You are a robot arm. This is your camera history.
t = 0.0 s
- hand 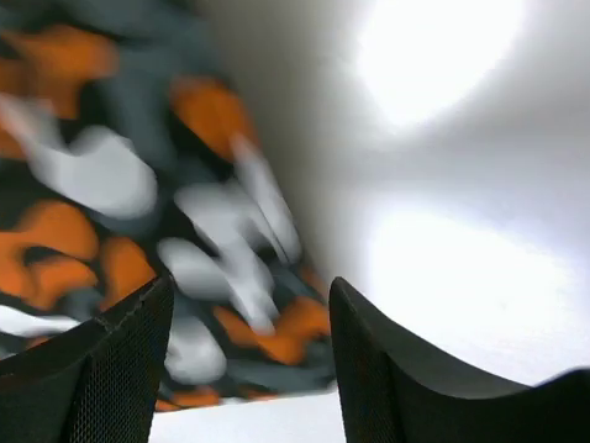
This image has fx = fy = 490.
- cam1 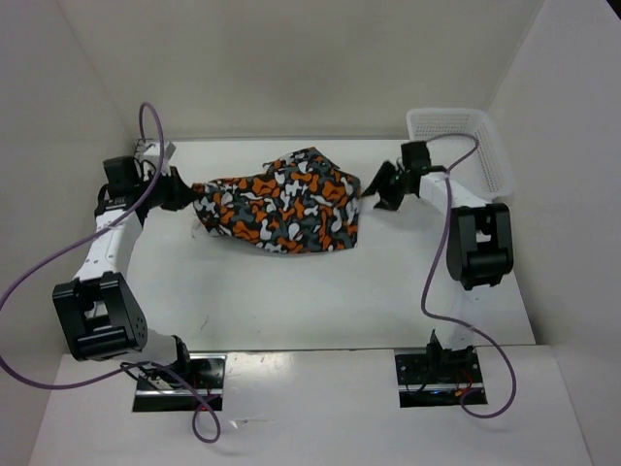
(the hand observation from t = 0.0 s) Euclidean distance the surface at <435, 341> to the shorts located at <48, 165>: 18.6 centimeters
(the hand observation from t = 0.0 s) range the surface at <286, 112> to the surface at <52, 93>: 9.7 centimeters
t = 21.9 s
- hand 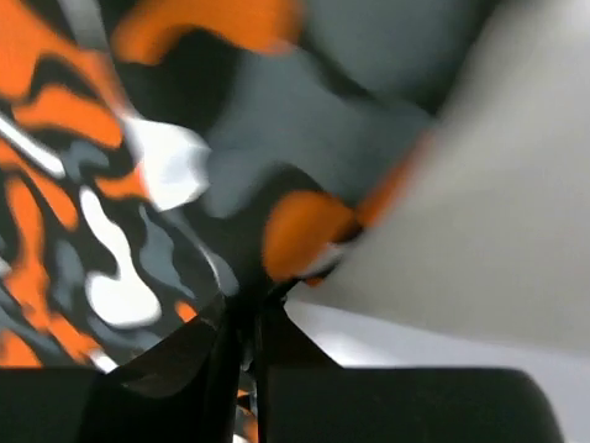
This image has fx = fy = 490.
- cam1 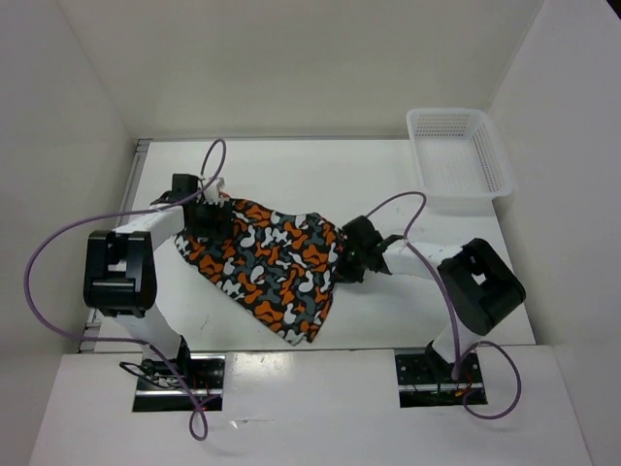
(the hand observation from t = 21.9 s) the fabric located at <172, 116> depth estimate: 12.0 centimeters
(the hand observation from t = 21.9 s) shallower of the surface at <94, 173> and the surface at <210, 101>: the surface at <210, 101>
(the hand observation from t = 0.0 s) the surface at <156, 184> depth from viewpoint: 19.9 centimeters
